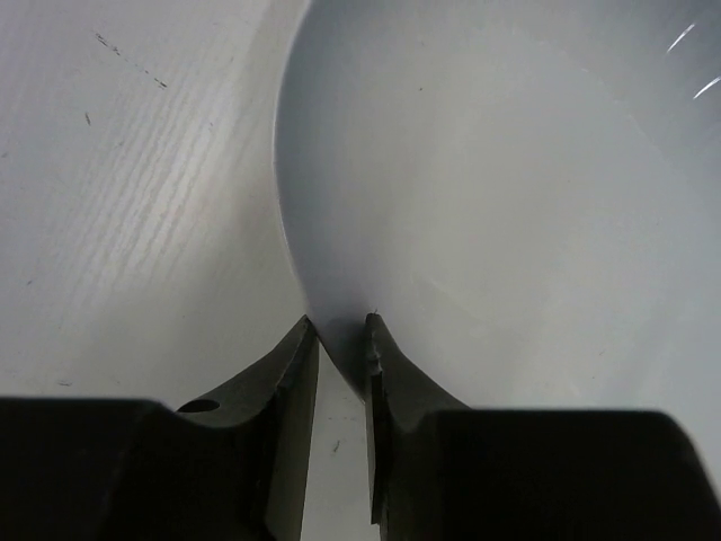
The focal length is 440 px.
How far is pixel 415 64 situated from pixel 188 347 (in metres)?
0.132

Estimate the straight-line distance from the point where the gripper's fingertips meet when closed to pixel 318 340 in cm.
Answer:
1.3

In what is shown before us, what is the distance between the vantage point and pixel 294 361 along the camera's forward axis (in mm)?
101

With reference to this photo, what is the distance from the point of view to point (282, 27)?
14.7cm

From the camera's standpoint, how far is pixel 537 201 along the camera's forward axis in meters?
0.179

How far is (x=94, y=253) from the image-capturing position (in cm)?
14.5

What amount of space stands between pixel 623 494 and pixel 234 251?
142 millimetres

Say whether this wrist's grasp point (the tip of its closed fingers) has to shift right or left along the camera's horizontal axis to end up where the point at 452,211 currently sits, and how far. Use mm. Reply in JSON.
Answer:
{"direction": "right", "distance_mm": 42}

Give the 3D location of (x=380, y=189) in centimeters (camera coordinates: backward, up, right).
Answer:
(-16.8, 3.3, 0.7)

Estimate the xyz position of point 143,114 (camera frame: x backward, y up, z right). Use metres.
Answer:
(-0.141, 0.053, -0.070)

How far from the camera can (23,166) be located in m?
0.135

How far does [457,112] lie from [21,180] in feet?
0.493

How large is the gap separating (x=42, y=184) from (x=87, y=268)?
0.029 meters

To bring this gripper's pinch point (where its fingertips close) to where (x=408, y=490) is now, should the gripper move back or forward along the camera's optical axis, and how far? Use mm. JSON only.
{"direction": "back", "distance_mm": 85}

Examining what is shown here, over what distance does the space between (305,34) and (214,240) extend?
0.253ft

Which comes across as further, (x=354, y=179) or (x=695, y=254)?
(x=695, y=254)

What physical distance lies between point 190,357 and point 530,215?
0.468 ft

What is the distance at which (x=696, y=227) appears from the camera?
19.6cm

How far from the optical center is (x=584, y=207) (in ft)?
0.603

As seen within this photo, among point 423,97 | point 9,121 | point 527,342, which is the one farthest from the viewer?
point 527,342

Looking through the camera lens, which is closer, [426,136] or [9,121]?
[9,121]

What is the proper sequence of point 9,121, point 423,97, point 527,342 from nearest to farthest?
point 9,121
point 423,97
point 527,342

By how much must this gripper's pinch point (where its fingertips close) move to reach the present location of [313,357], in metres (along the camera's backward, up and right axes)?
(0.008, -0.009, -0.009)

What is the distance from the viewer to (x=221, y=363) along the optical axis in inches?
6.37

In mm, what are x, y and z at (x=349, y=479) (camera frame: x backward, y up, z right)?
(-185, -85, -5)

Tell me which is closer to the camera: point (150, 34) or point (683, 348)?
point (150, 34)

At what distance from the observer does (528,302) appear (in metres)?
0.186
